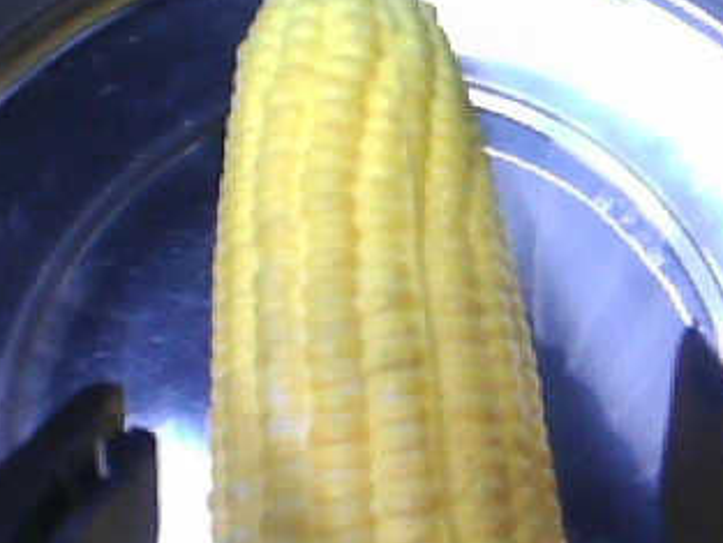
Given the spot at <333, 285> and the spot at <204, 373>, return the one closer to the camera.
the spot at <333, 285>

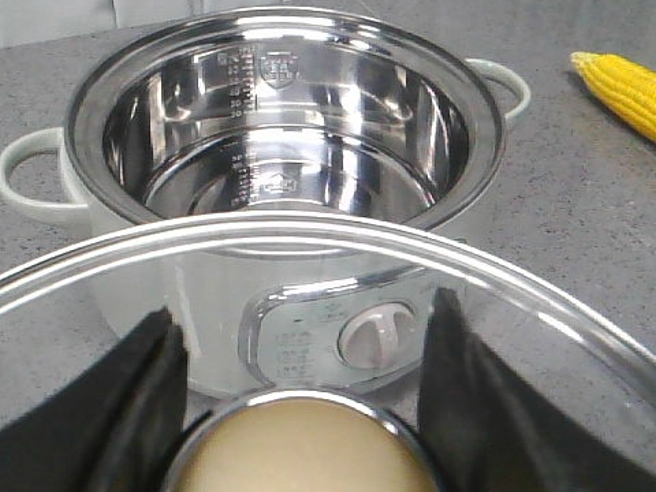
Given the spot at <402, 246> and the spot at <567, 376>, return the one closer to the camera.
the spot at <402, 246>

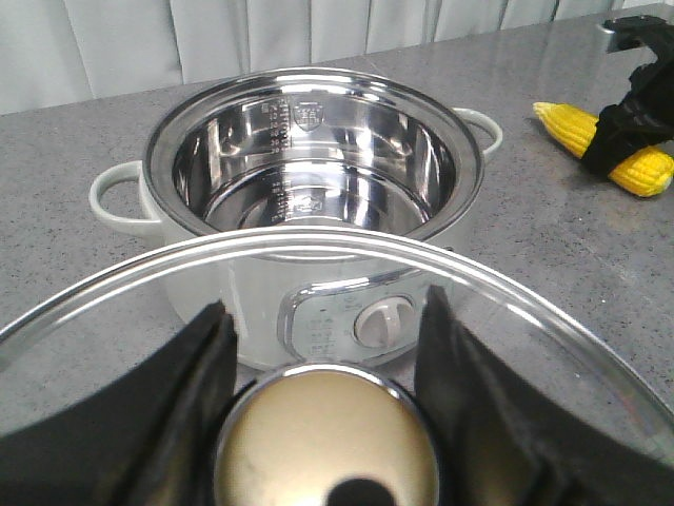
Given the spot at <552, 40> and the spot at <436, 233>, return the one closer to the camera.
the spot at <436, 233>

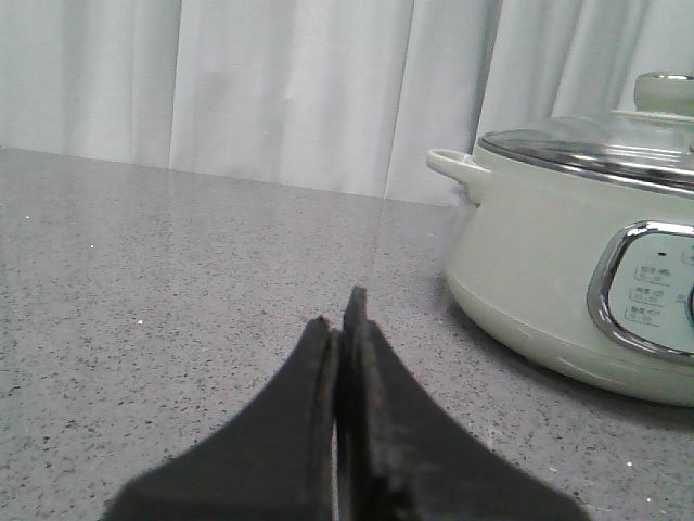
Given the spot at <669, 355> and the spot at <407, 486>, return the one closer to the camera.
the spot at <407, 486>

